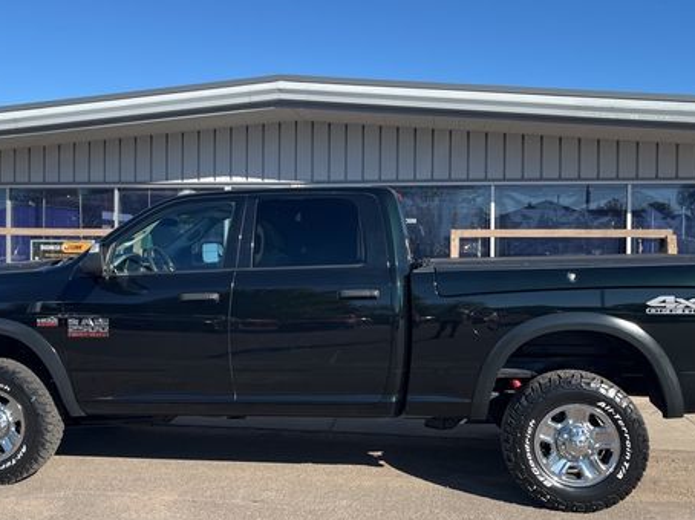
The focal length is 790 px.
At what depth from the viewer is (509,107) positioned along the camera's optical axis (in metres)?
8.89

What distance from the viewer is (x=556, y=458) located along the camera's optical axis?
4.80 metres

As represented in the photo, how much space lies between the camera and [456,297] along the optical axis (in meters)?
4.84

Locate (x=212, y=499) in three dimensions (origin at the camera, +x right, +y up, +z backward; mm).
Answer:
(-837, -1478, -4881)

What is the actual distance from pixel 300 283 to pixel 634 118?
5.30m

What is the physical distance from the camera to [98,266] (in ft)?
16.5

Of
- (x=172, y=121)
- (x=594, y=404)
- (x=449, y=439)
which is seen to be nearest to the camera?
(x=594, y=404)

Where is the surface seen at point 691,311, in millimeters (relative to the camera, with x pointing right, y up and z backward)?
(2011, -300, -4707)

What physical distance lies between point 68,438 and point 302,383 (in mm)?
2625

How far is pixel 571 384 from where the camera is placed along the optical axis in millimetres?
4784

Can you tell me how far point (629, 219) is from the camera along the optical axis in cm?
1008

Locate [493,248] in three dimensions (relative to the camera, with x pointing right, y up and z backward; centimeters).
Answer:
(188, 15, -1026)

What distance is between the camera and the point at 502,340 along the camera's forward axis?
15.8 feet

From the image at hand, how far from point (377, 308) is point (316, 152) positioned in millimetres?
5728

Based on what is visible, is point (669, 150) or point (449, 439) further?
point (669, 150)

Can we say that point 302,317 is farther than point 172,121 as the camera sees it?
No

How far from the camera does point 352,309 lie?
4907 millimetres

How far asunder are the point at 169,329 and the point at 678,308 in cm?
309

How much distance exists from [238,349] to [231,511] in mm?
971

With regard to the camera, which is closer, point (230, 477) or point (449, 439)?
point (230, 477)

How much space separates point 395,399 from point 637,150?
640 cm

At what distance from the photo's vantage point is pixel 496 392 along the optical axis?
17.3ft

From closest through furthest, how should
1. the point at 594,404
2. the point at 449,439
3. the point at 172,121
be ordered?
the point at 594,404 → the point at 449,439 → the point at 172,121
